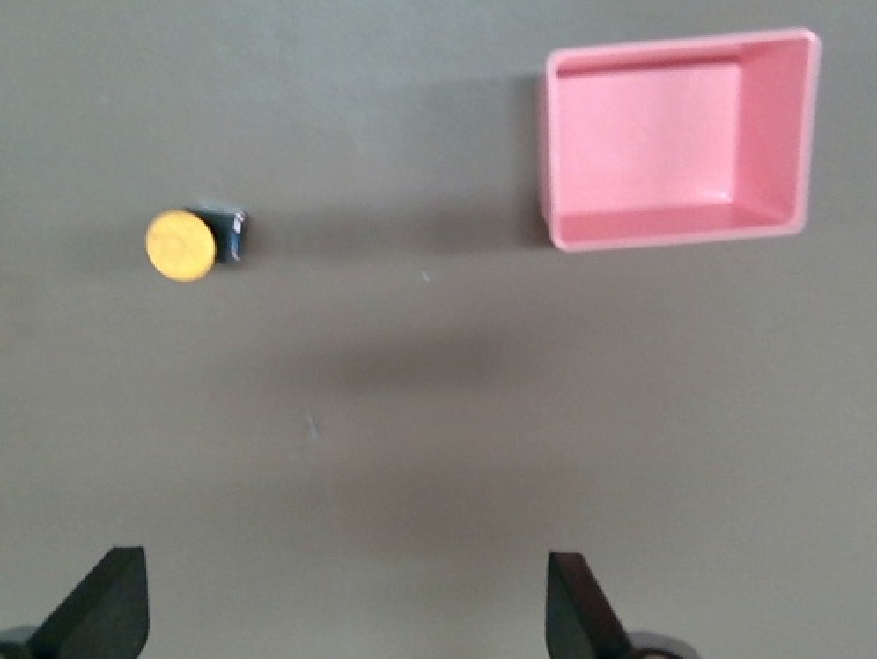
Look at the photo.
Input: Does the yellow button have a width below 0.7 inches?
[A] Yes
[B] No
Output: B
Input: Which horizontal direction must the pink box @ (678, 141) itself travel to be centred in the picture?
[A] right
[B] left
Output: B
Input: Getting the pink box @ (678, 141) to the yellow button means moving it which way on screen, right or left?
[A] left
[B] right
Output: A
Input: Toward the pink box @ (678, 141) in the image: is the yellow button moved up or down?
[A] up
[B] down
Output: A
